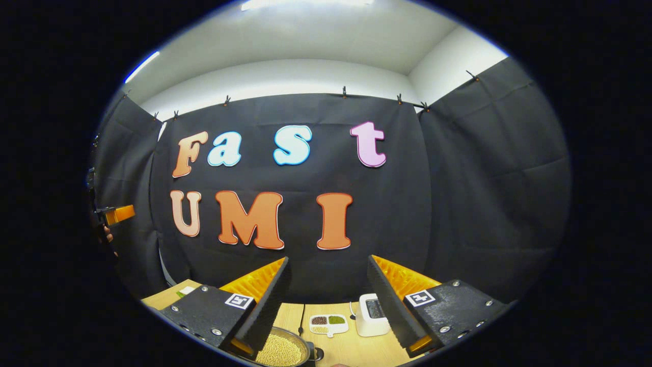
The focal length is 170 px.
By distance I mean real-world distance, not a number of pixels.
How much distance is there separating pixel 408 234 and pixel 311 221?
45.5 cm

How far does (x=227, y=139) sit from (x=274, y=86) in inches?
36.26

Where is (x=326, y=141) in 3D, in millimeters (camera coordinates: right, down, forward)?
(-3, -232, 709)

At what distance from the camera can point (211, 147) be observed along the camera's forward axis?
68.7cm

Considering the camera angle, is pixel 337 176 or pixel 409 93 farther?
pixel 409 93

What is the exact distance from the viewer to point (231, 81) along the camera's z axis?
3.687 ft

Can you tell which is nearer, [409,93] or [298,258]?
[298,258]

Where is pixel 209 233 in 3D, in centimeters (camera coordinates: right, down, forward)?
(-57.8, 25.5, 61.6)

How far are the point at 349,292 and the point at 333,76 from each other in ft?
6.391

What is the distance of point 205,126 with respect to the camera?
28.05 inches

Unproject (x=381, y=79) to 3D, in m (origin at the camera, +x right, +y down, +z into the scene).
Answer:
(0.605, -1.353, 1.346)

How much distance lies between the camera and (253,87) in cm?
115.2

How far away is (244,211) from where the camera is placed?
63.9 cm

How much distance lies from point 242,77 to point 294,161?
1460 mm

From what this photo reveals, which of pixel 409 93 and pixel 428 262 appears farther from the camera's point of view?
pixel 409 93

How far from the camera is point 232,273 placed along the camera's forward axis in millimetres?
598

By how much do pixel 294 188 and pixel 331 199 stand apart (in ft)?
0.534

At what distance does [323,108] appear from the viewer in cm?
74.7

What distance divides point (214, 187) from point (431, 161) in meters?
1.136

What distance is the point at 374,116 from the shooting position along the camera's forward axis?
29.75 inches

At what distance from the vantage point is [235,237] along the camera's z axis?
61.7 cm
